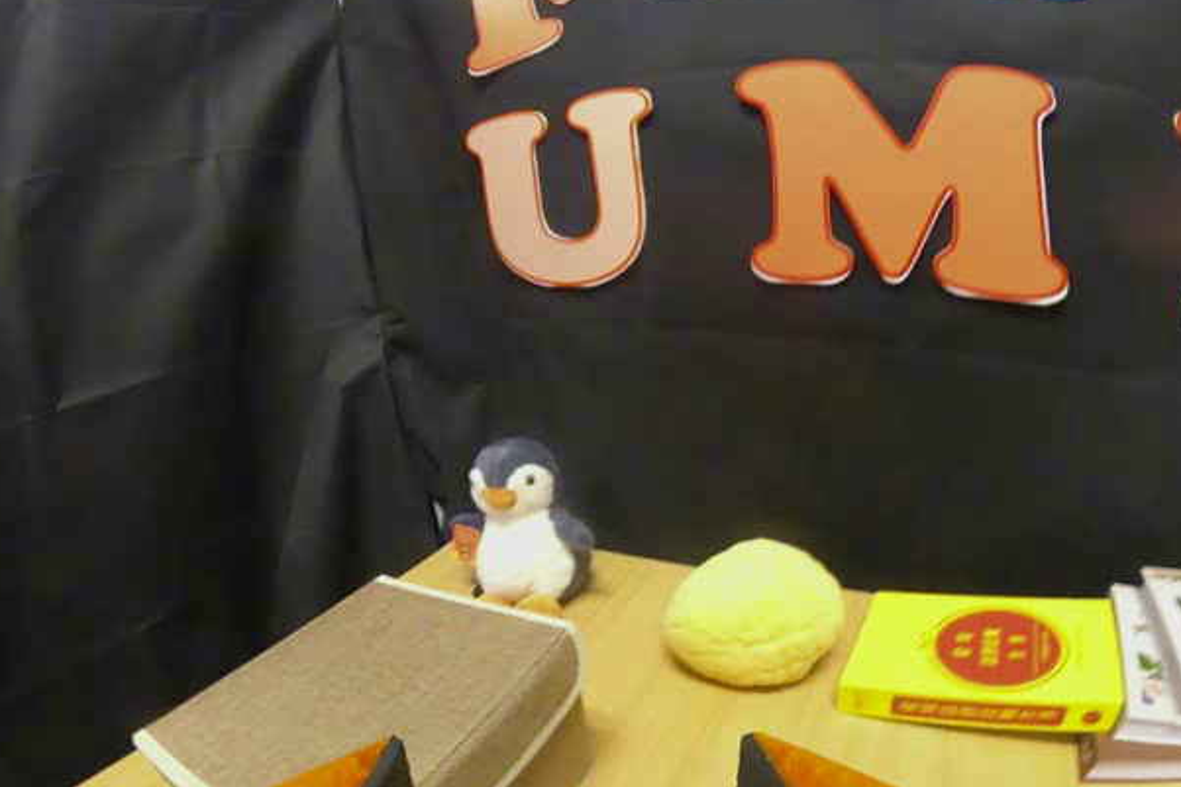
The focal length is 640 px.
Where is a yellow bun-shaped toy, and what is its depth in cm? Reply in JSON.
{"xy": [756, 611], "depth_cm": 56.4}
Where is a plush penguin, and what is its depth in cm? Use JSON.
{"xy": [522, 523], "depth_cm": 72.1}
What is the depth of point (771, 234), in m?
0.70
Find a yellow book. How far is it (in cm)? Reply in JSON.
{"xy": [983, 664], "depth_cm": 49.4}
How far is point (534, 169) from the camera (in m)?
0.84
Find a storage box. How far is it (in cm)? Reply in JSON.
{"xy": [399, 695], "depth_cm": 37.8}
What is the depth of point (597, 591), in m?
0.81
